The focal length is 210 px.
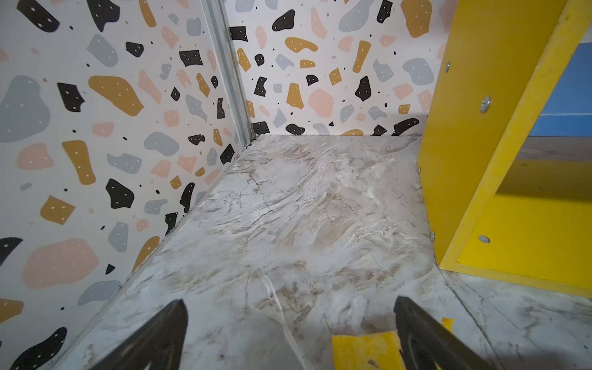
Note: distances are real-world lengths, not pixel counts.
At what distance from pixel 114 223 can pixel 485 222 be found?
0.462 meters

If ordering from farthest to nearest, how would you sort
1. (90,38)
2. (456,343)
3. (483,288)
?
(90,38)
(483,288)
(456,343)

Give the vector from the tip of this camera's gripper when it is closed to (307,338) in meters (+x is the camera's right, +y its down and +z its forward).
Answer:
(0.014, 0.063, 0.083)

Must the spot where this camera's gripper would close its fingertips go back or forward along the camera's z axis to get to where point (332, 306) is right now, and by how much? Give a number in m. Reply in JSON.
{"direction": "forward", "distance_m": 0.100}

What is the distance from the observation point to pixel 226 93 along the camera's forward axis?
1.588 ft

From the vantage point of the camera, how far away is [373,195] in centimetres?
30.1

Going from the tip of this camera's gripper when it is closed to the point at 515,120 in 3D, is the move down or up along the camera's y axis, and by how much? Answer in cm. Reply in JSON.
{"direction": "up", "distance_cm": 9.2}

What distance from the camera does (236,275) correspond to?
0.232 meters

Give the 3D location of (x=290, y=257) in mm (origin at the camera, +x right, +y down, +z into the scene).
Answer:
(-1, 67, 239)

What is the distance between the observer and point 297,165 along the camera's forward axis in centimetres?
39.1

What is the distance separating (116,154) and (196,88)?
19.4 cm

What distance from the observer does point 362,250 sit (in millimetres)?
234

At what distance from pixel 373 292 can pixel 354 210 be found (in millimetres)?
109

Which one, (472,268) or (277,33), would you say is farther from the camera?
(277,33)

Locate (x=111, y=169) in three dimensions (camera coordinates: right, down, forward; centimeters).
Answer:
(-24.3, -3.2, 27.9)

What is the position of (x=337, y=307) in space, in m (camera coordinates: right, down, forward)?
(0.042, 0.097, 0.193)

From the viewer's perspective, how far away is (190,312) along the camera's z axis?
20.7cm

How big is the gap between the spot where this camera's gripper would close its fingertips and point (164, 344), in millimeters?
50

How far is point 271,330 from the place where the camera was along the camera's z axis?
0.185 metres

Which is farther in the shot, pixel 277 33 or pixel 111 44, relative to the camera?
pixel 277 33

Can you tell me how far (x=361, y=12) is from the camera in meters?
0.365

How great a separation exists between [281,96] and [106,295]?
460mm

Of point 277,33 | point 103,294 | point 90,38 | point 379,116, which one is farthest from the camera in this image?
point 379,116

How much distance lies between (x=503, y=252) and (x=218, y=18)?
548 millimetres

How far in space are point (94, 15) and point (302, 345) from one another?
0.415 metres

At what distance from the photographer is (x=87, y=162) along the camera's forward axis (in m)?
0.255

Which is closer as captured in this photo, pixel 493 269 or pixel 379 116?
pixel 493 269
